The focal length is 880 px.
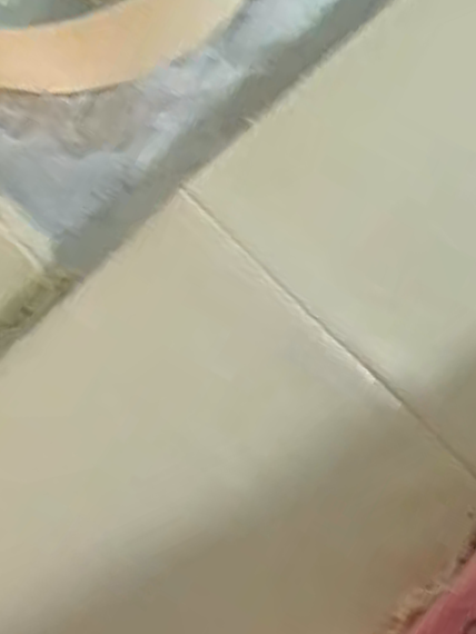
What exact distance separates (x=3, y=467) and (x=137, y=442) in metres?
0.073

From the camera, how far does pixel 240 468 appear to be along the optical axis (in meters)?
0.474

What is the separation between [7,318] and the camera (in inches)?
21.67

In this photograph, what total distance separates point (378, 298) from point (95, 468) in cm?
17.9

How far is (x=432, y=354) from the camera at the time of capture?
1.554 ft

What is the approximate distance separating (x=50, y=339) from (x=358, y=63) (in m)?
0.239

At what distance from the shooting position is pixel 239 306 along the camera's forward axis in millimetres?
492

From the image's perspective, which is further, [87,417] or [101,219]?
[101,219]

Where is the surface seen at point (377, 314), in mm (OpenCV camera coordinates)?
(78, -1, 483)

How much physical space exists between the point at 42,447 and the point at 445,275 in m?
0.240

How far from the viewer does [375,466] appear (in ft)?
1.516

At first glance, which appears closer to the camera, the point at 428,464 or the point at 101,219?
the point at 428,464

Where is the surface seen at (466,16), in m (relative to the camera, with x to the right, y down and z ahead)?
(0.135, -0.178, 0.507)

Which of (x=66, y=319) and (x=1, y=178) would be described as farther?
(x=1, y=178)

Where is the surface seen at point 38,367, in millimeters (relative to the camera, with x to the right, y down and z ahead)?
(-109, 28, 501)

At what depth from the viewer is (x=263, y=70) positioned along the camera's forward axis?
0.583m

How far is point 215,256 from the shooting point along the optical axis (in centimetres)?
50.0

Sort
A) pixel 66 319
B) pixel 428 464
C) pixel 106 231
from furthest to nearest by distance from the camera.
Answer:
pixel 106 231 > pixel 66 319 > pixel 428 464

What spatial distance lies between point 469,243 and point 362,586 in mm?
199

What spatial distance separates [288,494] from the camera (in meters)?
0.468

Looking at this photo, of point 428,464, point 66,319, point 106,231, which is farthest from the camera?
point 106,231

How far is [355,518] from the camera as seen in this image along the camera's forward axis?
461 mm

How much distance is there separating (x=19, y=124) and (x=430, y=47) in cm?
27.1
